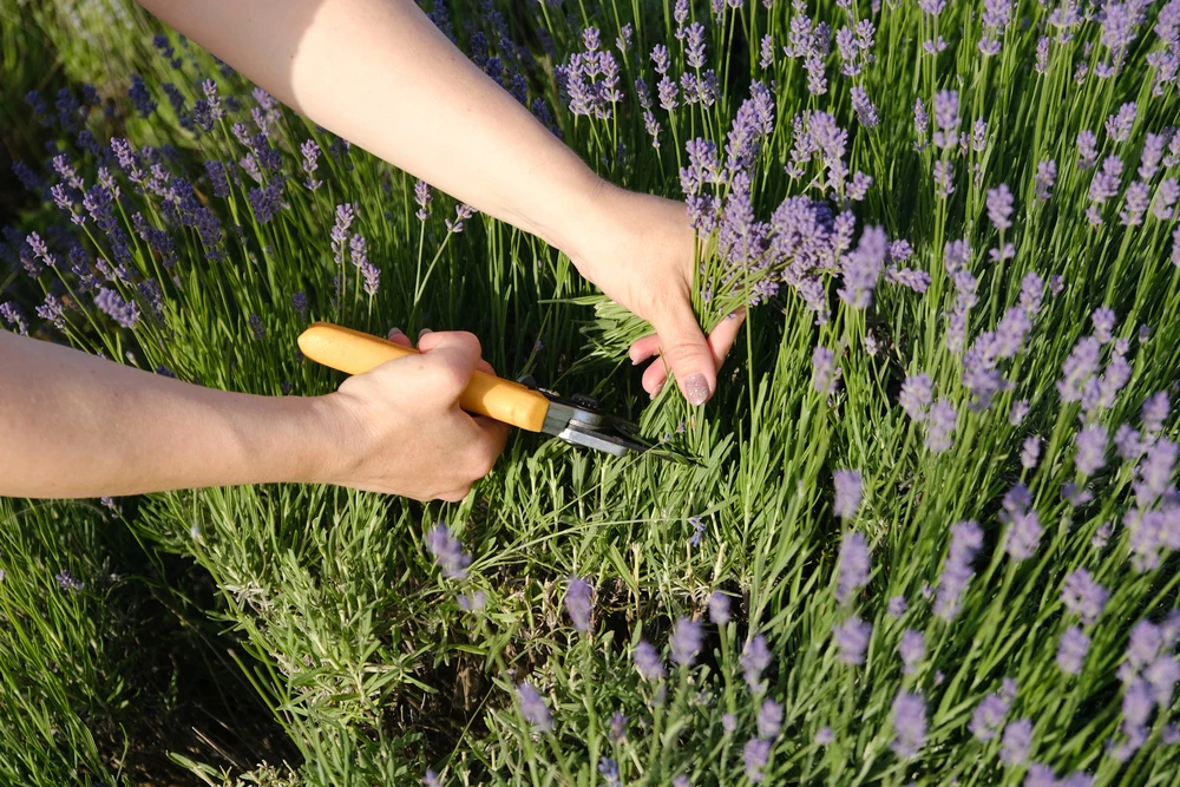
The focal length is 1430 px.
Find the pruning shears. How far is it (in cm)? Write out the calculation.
Position in the image: (490, 393)
Edge pixels: (302, 333), (692, 460)
Size in pixels = √((692 − 302)² + (460 − 333)²) = 410 px
Actual size ≈ 20.0 cm
Distance = focal length × actual size / size in pixels = 1430 × 20.0 / 410 = 69.8 cm
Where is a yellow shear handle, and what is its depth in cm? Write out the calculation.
Position in the image: (384, 351)
Edge pixels: (301, 334), (544, 414)
Size in pixels = √((544 − 301)² + (414 − 334)²) = 256 px
Actual size ≈ 12.5 cm
Distance = focal length × actual size / size in pixels = 1430 × 12.5 / 256 = 69.8 cm
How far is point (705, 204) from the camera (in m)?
0.661
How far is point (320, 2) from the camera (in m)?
0.714
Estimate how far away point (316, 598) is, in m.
0.707
